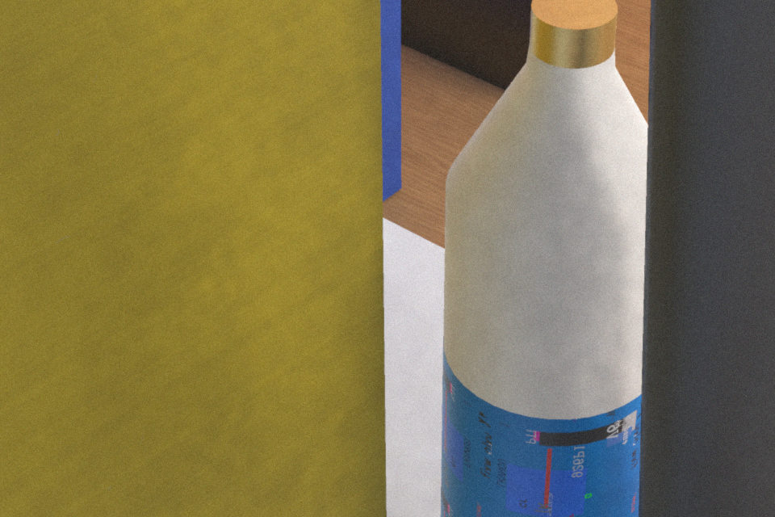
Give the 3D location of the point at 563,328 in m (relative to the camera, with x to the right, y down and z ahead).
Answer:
(0.065, 0.026, 0.678)

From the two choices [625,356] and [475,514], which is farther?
[475,514]

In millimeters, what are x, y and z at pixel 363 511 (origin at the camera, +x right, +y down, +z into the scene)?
(-10, 102, 745)

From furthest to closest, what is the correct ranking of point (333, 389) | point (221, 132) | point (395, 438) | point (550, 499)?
point (395, 438) > point (550, 499) > point (333, 389) > point (221, 132)

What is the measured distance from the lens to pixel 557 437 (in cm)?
71.3

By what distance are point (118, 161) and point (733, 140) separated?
18.2 centimetres

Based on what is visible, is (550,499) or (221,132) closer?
(221,132)

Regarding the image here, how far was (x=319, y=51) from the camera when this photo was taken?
596 millimetres

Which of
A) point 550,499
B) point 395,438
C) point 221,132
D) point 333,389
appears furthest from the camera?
point 395,438

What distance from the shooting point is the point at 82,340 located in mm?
575

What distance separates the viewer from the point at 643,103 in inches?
88.59

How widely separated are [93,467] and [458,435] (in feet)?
0.607

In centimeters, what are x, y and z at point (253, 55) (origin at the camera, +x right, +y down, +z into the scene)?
(-4.2, -6.3, 57.4)

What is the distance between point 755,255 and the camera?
51.6 cm

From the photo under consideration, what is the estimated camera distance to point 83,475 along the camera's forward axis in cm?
60.5

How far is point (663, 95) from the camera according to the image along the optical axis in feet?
1.639

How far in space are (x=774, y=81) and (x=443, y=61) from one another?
185.3cm

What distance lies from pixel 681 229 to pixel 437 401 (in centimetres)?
43.2

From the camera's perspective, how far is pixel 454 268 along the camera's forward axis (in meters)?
0.696

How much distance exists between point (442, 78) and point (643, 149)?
164.2 centimetres

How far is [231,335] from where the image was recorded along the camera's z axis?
24.77 inches

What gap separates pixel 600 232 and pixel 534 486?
0.410ft

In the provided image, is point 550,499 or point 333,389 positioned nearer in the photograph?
point 333,389
